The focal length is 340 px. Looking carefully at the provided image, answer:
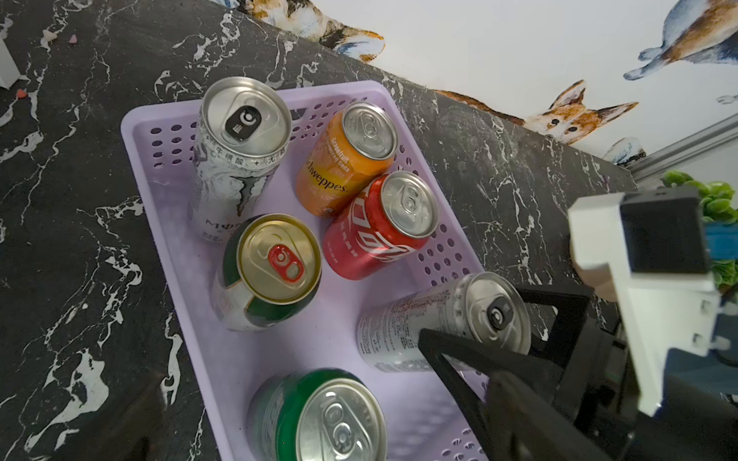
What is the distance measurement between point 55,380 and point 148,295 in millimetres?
74

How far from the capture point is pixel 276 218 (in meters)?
0.213

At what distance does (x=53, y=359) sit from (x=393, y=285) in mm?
294

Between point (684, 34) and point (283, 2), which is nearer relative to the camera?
point (283, 2)

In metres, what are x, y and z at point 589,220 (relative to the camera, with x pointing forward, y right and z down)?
(0.178, 0.106, -0.006)

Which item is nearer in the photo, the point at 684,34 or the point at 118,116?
the point at 118,116

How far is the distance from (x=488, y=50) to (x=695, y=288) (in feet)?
1.454

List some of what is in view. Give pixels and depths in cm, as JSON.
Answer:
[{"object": "tall silver can", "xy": [411, 330], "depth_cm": 26.5}, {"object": "red can", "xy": [379, 230], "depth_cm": 26.6}, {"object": "gold-topped green can", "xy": [270, 267], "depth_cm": 20.1}]

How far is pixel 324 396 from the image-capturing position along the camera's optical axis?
0.195 m

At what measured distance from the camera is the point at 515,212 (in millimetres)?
529

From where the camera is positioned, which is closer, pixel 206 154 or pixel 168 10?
pixel 206 154

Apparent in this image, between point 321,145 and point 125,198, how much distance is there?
17.7 centimetres

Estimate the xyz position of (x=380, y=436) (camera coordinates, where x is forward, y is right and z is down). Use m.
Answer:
(0.205, 0.005, 0.110)

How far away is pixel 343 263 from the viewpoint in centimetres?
32.2

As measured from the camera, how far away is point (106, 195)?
0.861ft

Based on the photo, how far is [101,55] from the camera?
0.296 metres

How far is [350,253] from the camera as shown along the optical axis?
12.09 inches

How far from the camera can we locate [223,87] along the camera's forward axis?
188 millimetres
